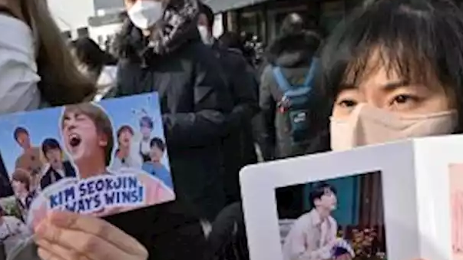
Input: Of the man wearing white mask at (175, 79) and the beige face mask at (386, 127), which has the smaller depth?
Output: The beige face mask
